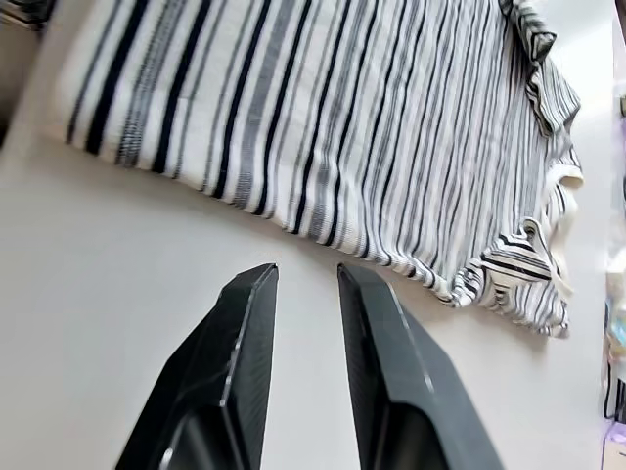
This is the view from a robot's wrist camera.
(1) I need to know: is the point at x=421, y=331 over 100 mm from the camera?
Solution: No.
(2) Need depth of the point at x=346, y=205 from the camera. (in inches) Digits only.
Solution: 6.0
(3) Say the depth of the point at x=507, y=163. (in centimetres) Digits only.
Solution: 27.0
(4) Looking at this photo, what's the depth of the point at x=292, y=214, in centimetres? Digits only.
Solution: 13.7
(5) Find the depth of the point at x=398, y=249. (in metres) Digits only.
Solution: 0.180
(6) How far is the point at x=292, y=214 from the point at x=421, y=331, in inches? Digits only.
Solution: 3.4
